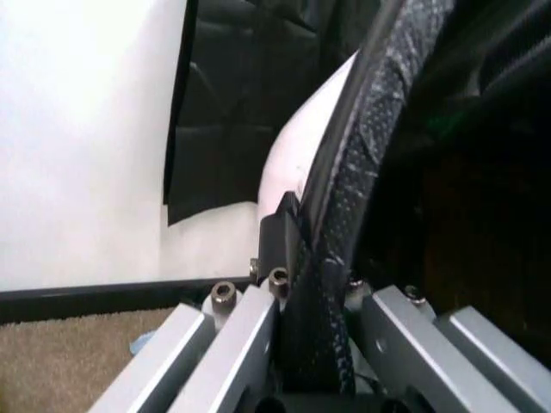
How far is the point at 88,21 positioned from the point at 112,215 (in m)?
0.203

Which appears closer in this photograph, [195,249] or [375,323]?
[375,323]

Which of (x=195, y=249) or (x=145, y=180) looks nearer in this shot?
(x=145, y=180)

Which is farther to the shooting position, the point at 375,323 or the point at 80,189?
the point at 80,189

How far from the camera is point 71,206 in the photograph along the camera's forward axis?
382 millimetres

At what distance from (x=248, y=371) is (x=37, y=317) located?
0.534 metres

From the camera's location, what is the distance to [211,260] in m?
0.552

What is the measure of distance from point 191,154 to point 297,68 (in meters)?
0.170

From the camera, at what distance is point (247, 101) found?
14.75 inches

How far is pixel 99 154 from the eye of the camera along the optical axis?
14.32 inches

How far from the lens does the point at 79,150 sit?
35.1 cm

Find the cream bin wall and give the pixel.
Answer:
(300,146)

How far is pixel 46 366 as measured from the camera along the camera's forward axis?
0.414 m

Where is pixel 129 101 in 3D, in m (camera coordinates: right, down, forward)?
(-0.183, -0.100, 0.349)

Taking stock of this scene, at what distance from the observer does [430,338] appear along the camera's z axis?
0.072 m

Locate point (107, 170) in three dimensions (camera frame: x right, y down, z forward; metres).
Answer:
(-0.229, -0.038, 0.378)

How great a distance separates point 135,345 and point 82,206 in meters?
0.205

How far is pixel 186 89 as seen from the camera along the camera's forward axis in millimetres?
322
